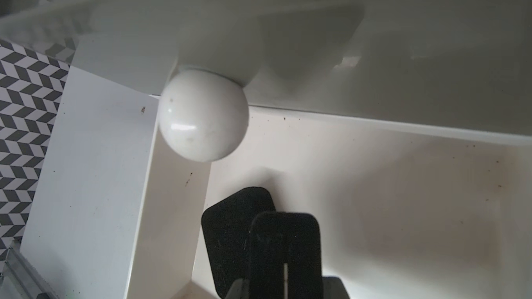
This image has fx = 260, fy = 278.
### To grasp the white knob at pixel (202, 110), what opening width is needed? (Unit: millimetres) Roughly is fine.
27 mm

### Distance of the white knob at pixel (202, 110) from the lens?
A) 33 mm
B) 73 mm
B) 73 mm

